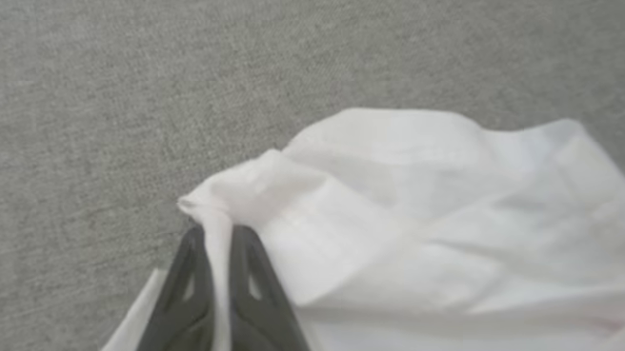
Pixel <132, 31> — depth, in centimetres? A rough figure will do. 12 cm
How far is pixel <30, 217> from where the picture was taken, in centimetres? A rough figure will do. 10 cm
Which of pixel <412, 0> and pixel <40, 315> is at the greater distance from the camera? pixel <412, 0>
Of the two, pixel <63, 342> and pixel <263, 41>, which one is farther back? pixel <263, 41>
